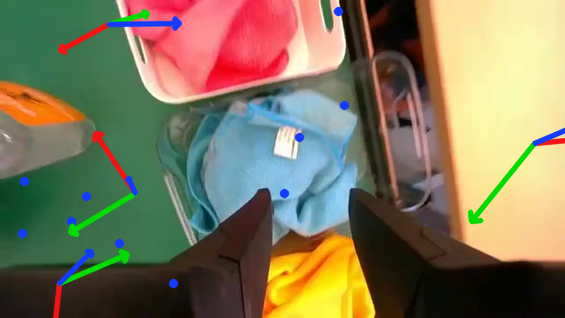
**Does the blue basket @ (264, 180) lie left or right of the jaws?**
left

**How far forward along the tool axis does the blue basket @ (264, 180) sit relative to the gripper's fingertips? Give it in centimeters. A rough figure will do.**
14

